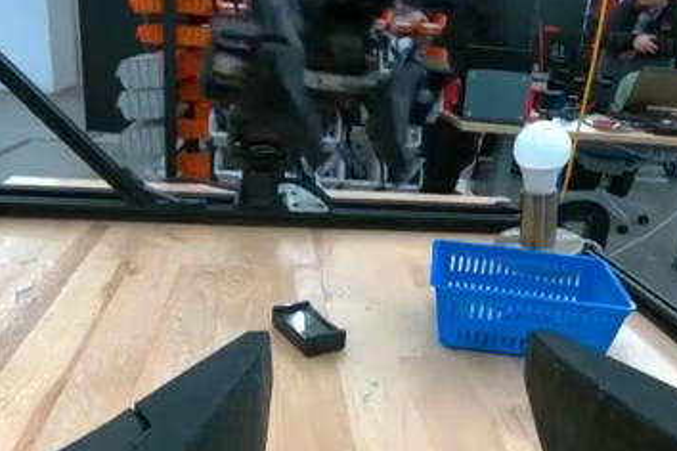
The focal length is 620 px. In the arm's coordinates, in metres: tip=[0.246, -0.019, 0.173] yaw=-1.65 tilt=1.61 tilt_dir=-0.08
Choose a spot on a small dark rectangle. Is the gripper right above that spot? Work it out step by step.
Small dark rectangle: pixel (310, 329)
Where the gripper would land: below the picture
Gap right in the picture ≈ -0.017 m
Gap up in the picture ≈ 0.338 m
Picture right, in the arm's axes = (cos(yaw), sin(yaw)) = (cos(-1.65), sin(-1.65)) = (-0.079, -0.997)
Picture up, in the arm's axes = (-sin(yaw), cos(yaw)) = (0.997, -0.079)
Move = gap right · picture right + gap up · picture up = -0.017 · (-0.079, -0.997) + 0.338 · (0.997, -0.079) = (0.338, -0.010) m
Target = tip + move = (0.246, -0.019) + (0.338, -0.010) = (0.584, -0.029) m
Distance to move = √(0.338² + (-0.010)²) = 0.338 m
Lined up (within 0.02 m)? 0.338 ≥ 0.02, so no
